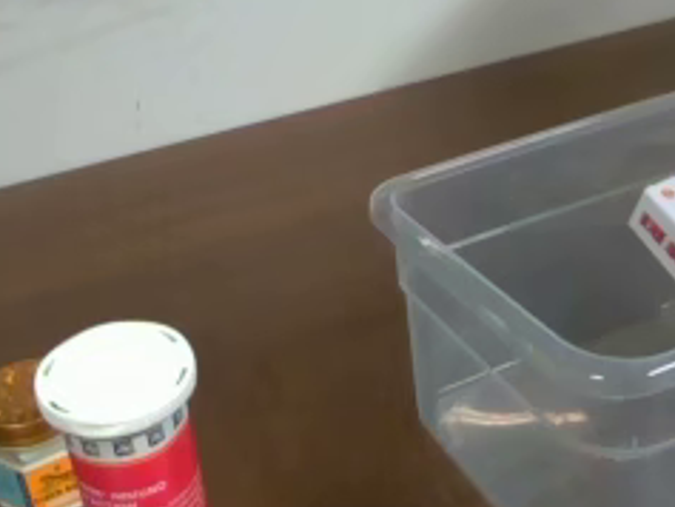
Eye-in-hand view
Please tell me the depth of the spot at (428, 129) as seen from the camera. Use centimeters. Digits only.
62.2
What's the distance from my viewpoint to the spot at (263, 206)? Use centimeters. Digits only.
54.6
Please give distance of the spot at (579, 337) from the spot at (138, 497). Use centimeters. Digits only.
26.1
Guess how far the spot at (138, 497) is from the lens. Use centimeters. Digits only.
17.8
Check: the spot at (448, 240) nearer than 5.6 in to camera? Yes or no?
no
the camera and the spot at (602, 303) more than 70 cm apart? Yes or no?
no
